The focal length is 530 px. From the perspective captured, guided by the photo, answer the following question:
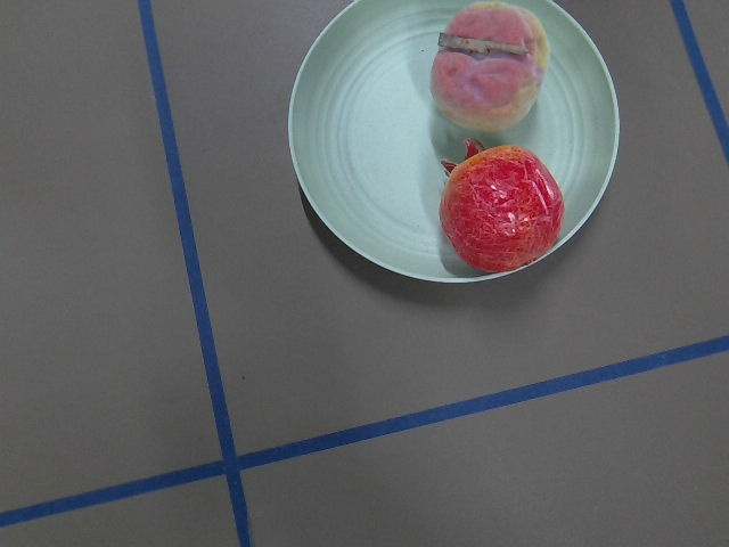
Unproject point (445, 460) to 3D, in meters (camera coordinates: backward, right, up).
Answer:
(-0.368, 0.057, -0.133)

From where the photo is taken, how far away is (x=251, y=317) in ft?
1.267

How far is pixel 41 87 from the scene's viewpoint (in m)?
0.416

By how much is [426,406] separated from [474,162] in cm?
17.2

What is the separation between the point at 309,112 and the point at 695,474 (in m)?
0.371

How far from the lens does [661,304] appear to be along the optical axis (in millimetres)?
375

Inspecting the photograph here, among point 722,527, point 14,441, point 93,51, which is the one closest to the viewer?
point 722,527

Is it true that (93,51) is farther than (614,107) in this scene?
Yes

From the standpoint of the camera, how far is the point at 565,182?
0.376m

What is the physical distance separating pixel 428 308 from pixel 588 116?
17.8 centimetres

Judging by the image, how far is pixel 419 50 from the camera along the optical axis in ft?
1.312

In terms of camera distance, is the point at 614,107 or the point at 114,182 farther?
the point at 114,182

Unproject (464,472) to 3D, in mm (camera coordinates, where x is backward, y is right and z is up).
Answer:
(-367, 69, -140)

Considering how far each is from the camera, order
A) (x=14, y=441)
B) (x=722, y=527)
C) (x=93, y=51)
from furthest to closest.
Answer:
(x=93, y=51) → (x=14, y=441) → (x=722, y=527)

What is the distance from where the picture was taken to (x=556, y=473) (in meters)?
0.364

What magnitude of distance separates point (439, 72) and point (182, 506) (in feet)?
1.134

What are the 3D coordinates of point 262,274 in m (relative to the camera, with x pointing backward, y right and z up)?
(-0.390, -0.076, -0.002)

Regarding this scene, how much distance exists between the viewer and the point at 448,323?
14.95 inches

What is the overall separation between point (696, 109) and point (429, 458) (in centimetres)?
32.4

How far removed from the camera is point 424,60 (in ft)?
1.310

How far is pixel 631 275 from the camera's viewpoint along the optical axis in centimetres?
37.8

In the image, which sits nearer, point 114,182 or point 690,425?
point 690,425

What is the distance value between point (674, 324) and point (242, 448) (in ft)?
1.051
